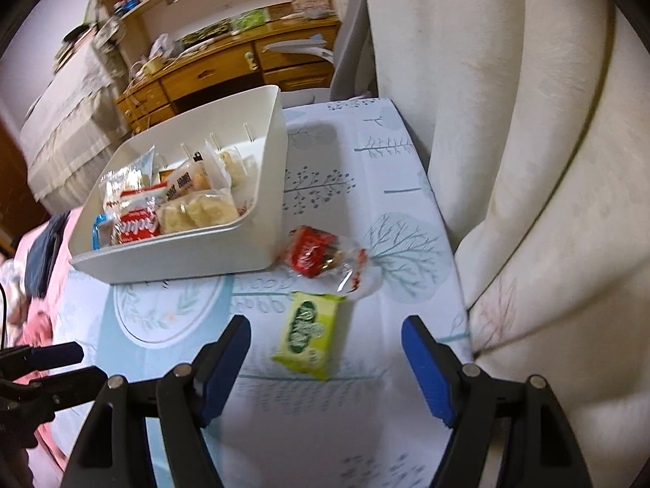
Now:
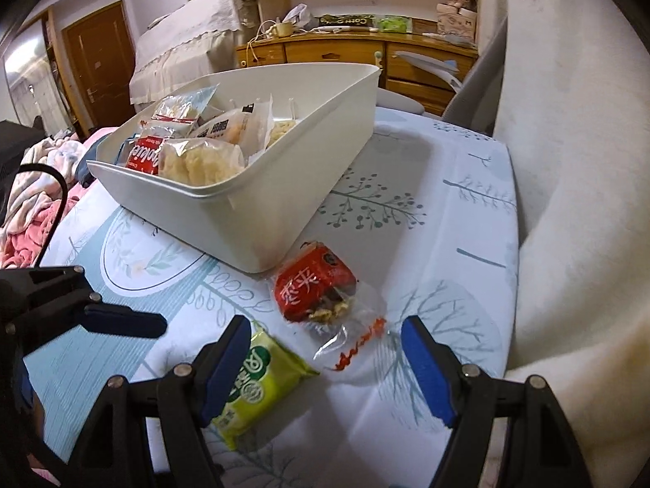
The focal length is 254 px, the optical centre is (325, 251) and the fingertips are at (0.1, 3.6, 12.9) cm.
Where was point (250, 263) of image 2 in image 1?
[266, 260]
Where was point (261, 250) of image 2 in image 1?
[270, 248]
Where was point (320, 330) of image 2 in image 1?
[333, 272]
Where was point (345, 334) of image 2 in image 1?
[348, 266]
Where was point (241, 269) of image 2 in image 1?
[258, 269]
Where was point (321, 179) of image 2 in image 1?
[279, 184]
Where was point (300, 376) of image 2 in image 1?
[337, 304]
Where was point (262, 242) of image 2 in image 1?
[270, 241]
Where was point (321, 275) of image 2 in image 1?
[317, 242]
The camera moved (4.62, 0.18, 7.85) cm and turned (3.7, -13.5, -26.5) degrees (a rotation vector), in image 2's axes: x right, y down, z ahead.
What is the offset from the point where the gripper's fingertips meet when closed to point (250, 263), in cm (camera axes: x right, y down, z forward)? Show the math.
Match in image 1: (266, 260)
Lens distortion: small
Without the rotation = (266, 260) rotated by (-3.7, 13.5, 26.5) degrees = (323, 262)
Parallax in x = 323 − 250 = 73 px
Pixels from centre = 323 − 325 = -2 px
Depth = (focal length × move right − pixels from centre × move ahead) / parallax = (254 × 4.62 − (-2) × 7.85) / 73 = (1173.48 − (-15.7)) / 73 = 1189.18 / 73 = 16.3 cm
Right of the camera ≈ -5.0 cm
Down from the camera ≈ 0.8 cm
From the fingertips = (right, down, depth) − fingertips = (-5.0, 0.8, 16.3) − (0.1, 3.6, 12.9) = (-5.1, -2.8, 3.4) cm
Would closing now pinch that exact spot? no
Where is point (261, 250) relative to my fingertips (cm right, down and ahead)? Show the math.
Match in image 1: (270, 248)
Lens distortion: small
Without the rotation = (270, 248) rotated by (-3.7, 13.5, 26.5) degrees = (332, 254)
Parallax in x = 332 − 261 = 71 px
Pixels from centre = 332 − 325 = 7 px
Depth = (focal length × move right − pixels from centre × move ahead) / parallax = (254 × 4.62 − 7 × 7.85) / 71 = (1173.48 − 54.95) / 71 = 1118.53 / 71 = 15.8 cm
Right of the camera = (x − centre x) × depth / focal length = (261 − 325) × 15.8 / 254 = -4.0 cm
Down from the camera = (y − centre y) × depth / focal length = (250 − 251) × 15.8 / 254 = -0.1 cm
From the fingertips = (right, down, depth) − fingertips = (-4.0, -0.1, 15.8) − (0.1, 3.6, 12.9) = (-4.1, -3.7, 2.9) cm
Would closing now pinch that exact spot? no
